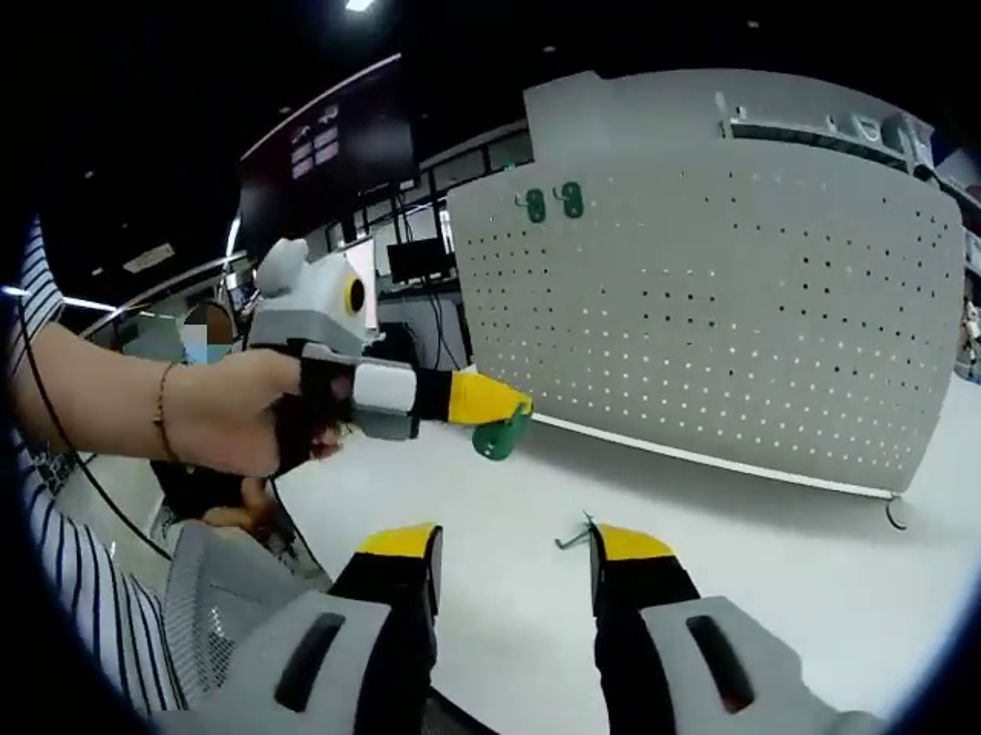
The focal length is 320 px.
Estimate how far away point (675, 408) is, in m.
0.354
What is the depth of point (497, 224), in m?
0.412
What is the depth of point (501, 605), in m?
0.234
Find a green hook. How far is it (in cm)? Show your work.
Position in the image: (497, 440)
Endpoints: (475, 451), (528, 423)
Apparent size = sqrt((528 - 475)^2 + (451 - 423)^2) = 60 px
Actual size ≈ 3.4 cm
Depth = focal length * actual size / apparent size = 320 * 3.4 / 60 = 18.1 cm
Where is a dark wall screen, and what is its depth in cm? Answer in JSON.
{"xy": [325, 152], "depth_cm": 51.2}
